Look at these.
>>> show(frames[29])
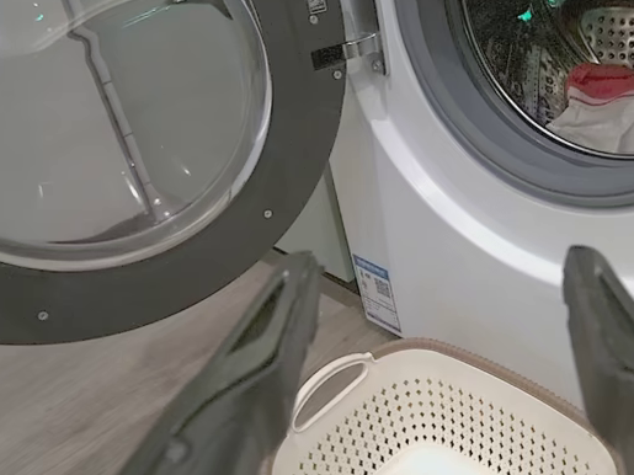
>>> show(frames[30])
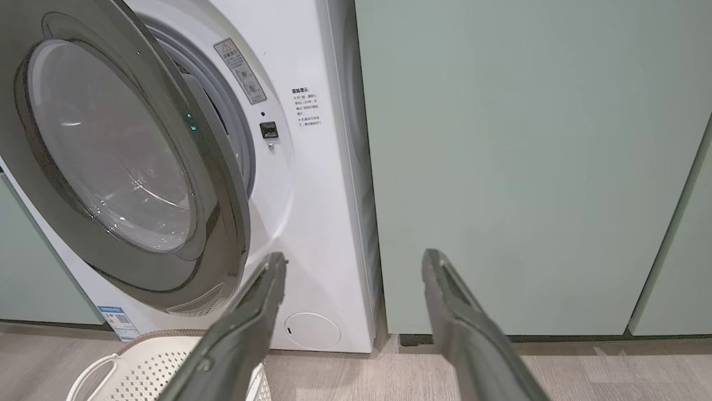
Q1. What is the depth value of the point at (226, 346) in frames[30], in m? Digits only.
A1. 0.069

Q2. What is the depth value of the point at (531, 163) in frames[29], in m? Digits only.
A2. 0.526

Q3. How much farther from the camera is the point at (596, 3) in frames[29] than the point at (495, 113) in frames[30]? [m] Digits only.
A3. 0.292

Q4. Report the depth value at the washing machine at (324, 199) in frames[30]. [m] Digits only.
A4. 0.490

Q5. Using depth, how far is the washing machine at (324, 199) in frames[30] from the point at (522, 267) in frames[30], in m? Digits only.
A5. 0.321

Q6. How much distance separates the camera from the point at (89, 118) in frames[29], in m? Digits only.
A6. 0.498

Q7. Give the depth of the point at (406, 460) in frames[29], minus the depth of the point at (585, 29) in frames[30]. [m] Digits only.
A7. 0.327

